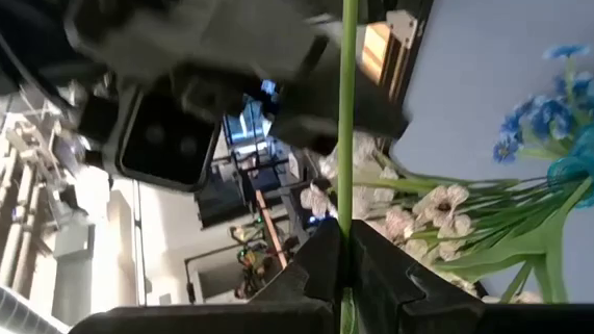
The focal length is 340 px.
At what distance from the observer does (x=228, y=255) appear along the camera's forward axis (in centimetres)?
406.4

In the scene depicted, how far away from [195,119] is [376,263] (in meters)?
0.118

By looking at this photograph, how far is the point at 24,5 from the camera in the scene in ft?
0.523

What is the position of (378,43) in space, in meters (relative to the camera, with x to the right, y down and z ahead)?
(0.181, -0.275, 0.750)

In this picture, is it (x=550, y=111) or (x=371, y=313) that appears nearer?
(x=371, y=313)

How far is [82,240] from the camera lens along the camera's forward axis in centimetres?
376.5

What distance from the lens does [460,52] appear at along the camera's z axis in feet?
1.753

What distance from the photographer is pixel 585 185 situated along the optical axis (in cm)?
25.3

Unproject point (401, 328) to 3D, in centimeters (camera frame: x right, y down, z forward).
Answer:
(1.8, 2.8, 5.6)

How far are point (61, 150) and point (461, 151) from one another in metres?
4.464

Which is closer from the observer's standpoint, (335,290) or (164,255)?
(335,290)

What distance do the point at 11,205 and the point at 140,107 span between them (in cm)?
434.4

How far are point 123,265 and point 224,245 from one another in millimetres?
1128

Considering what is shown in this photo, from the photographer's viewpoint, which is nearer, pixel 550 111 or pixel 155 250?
pixel 550 111

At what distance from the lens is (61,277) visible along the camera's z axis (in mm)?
3515

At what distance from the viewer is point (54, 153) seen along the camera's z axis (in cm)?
391.9

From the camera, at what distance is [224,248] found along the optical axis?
161.70 inches
